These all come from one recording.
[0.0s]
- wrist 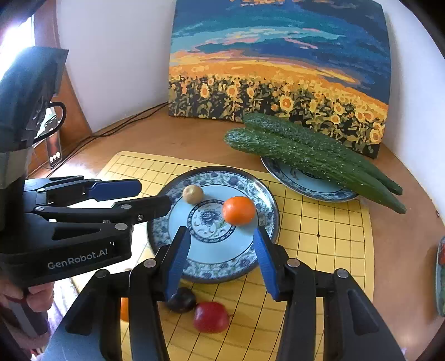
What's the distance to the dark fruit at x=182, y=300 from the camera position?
Depth: 0.119 m.
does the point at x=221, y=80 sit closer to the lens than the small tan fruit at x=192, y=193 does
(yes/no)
No.
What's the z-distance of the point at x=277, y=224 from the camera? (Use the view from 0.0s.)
It's 0.171 m away.
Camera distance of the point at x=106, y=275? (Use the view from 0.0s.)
Looks like 0.060 m.
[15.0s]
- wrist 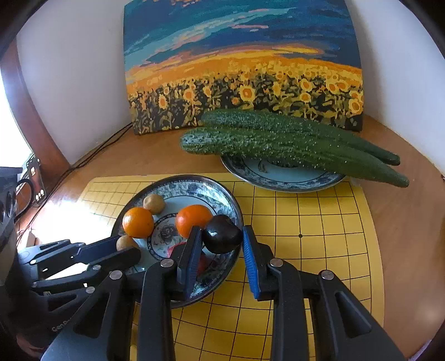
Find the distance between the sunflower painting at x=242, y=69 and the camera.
About 0.245 m.
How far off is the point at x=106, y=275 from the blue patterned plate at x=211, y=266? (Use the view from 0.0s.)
Straight line: 0.113 m.
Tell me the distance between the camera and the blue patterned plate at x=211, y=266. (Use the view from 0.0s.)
It's 0.157 m away.
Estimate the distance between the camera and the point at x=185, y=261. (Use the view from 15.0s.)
Approximately 0.081 m.
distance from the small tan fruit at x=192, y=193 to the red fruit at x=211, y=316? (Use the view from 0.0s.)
Just about 0.133 m.
